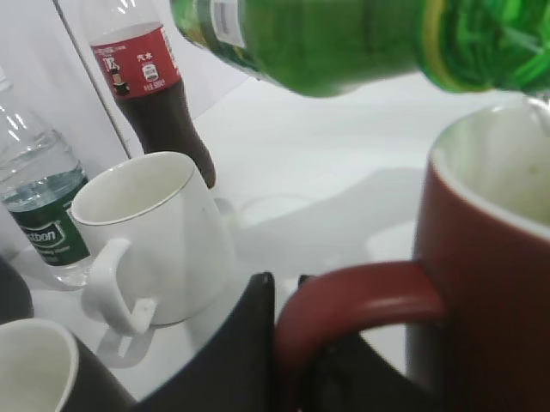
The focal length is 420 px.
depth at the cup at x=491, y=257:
0.06 meters
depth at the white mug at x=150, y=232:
0.25 meters
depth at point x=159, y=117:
0.37 meters
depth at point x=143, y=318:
0.25 meters
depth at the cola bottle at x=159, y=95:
0.36 meters
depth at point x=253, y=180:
0.42 meters
